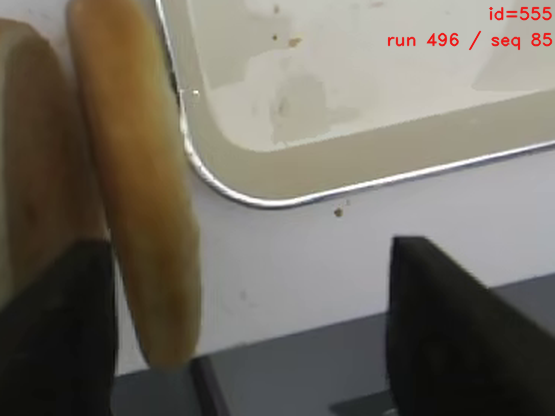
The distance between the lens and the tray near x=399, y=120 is 24.8 centimetres.
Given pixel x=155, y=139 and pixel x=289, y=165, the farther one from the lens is pixel x=289, y=165.
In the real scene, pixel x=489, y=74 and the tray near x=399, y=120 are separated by 3.4 centimetres, point to point.
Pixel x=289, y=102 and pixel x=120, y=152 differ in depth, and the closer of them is pixel x=120, y=152.
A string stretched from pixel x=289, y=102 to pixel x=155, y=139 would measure 10.6 centimetres.
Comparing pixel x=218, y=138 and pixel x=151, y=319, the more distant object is pixel x=218, y=138.
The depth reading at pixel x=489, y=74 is 24.8 centimetres.
